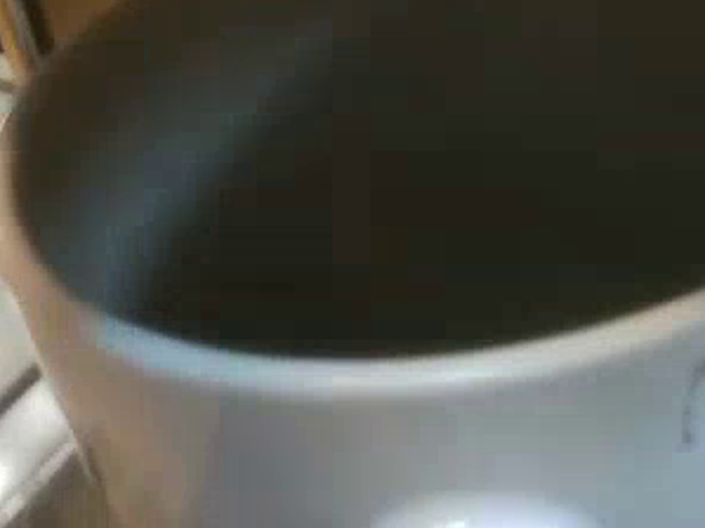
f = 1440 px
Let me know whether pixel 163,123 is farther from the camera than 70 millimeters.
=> yep
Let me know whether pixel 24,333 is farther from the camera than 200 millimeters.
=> yep
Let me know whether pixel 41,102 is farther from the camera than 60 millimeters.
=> yep
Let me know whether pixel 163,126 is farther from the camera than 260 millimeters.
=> nope
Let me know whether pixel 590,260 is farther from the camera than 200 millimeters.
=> nope
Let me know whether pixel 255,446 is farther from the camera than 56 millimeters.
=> yep
